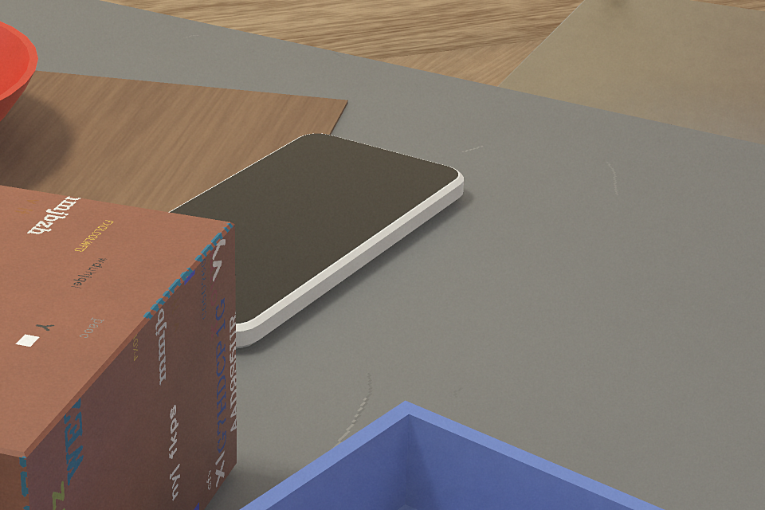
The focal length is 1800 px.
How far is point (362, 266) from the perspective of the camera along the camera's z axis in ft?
1.894

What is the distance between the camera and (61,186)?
2.065 feet

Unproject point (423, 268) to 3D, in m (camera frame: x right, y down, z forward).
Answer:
(0.013, 0.005, 0.584)

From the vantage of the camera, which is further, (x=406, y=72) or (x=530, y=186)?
(x=406, y=72)

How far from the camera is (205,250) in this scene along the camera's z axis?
0.428m

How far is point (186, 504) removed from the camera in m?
0.442

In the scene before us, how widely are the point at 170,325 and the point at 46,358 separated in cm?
3.9

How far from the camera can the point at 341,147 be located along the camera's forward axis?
647mm

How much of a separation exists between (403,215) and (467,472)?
0.171 metres

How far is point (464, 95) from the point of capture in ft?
2.371

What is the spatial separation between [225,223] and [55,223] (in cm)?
4.1

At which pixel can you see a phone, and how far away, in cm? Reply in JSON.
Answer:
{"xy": [317, 220], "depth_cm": 59.2}

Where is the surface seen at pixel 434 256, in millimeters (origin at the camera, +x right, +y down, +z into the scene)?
(17, 1, 592)

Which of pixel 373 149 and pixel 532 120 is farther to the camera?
pixel 532 120

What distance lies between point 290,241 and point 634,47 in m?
1.469

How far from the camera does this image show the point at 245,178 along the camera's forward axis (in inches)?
24.43

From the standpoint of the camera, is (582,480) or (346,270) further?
(346,270)

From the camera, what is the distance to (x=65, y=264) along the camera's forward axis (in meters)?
0.420
